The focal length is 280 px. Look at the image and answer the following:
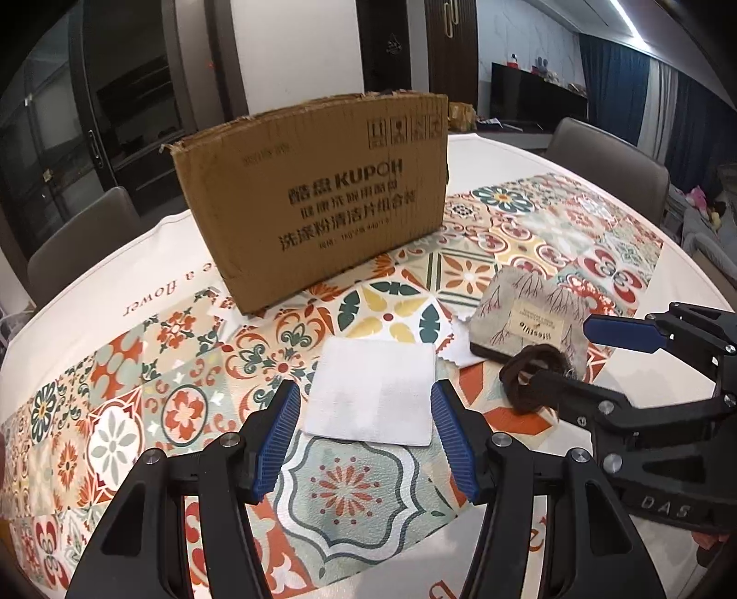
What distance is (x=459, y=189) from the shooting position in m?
0.383

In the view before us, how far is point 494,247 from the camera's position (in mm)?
278

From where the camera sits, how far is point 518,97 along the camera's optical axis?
2.144 meters

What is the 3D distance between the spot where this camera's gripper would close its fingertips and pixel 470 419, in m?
0.056

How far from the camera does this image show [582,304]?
0.580ft

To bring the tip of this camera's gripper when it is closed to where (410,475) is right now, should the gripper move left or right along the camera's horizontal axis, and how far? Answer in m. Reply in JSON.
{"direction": "right", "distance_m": 0.027}

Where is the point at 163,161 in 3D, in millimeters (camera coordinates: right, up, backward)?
(-2154, 1620, -2132)

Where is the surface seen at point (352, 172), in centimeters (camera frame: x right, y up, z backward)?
(-1.0, 10.8, -19.8)

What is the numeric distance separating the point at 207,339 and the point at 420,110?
27.0 centimetres

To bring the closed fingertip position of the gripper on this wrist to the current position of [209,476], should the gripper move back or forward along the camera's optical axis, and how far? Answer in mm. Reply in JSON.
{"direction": "back", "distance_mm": 72}

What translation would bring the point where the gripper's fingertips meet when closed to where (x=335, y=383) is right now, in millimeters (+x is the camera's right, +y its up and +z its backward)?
(-20, -12, -57)

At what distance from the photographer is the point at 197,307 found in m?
0.253

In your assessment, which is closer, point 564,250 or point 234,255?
point 234,255

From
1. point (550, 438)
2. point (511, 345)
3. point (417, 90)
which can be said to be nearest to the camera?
point (550, 438)

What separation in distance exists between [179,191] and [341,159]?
327.3cm

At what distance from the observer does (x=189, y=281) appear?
0.939 ft

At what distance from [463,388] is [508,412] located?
3.6cm

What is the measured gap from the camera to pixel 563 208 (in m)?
0.345

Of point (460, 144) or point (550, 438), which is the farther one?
point (460, 144)

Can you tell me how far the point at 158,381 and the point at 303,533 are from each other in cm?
17.7

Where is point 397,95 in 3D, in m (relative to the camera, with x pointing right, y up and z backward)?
(0.026, 0.171, -0.173)

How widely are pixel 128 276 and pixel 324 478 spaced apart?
1.345 feet

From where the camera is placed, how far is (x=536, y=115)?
2.370 m

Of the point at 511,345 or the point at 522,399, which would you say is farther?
the point at 511,345

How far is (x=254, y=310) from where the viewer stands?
0.755ft

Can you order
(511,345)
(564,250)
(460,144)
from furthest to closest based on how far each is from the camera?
(460,144), (564,250), (511,345)

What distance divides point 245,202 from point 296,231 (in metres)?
0.049
